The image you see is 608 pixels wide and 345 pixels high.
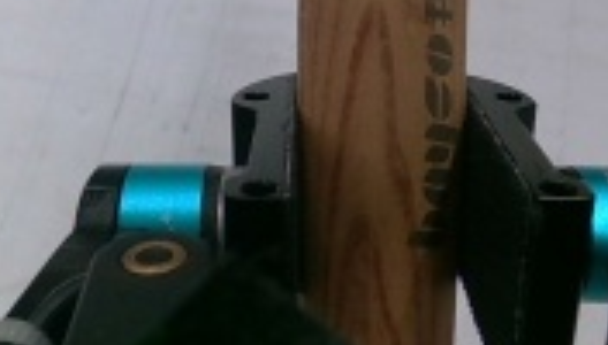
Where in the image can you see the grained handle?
(385, 1)

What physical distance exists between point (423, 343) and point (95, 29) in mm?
211

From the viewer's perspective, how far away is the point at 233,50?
0.268 metres

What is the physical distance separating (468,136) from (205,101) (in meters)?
0.175

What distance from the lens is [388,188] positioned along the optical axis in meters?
0.094

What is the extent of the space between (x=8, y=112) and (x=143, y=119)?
0.048 meters

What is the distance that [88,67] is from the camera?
267mm

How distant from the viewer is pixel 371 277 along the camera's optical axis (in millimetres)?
97

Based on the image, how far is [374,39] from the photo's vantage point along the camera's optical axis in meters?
0.090

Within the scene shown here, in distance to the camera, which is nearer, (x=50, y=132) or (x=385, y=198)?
(x=385, y=198)

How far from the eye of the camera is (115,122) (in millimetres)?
259

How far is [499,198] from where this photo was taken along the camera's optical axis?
84mm

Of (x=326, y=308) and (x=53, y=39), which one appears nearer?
(x=326, y=308)

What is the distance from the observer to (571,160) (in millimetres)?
248

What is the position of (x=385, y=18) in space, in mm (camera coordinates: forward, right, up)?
(89, 10, 19)

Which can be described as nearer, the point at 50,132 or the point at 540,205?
the point at 540,205

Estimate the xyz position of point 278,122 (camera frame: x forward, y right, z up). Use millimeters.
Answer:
(95, -3, 7)
